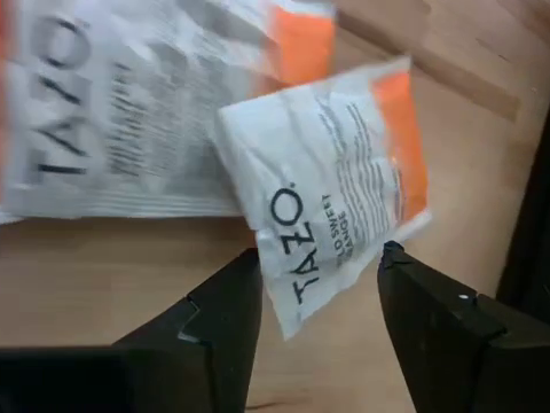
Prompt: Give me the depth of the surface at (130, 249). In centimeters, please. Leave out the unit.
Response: 11.5

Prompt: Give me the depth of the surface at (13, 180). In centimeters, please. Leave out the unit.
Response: 8.3

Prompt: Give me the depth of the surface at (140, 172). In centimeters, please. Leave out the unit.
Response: 9.6

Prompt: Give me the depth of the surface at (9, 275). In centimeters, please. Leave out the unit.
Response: 10.3

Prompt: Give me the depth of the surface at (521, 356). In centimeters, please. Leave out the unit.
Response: 4.9

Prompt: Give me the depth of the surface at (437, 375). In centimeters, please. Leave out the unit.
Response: 7.2

